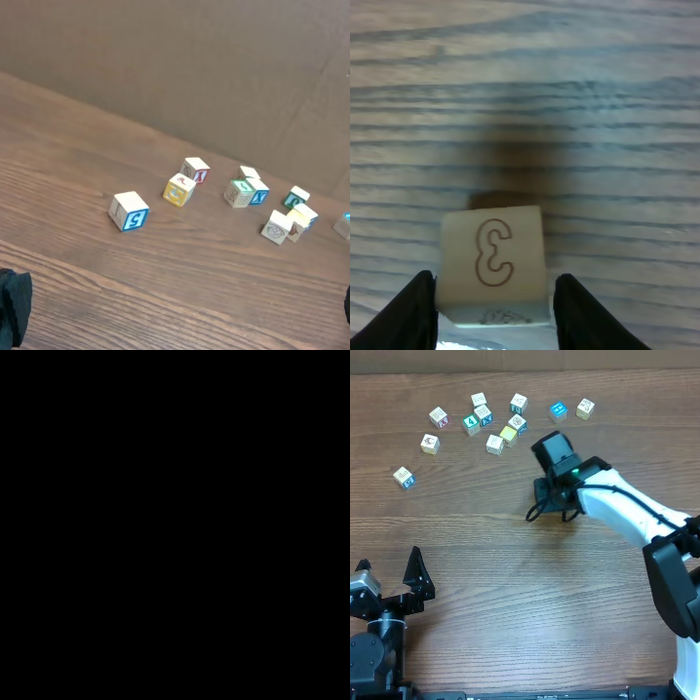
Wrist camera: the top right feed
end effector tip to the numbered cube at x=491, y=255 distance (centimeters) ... 1.8
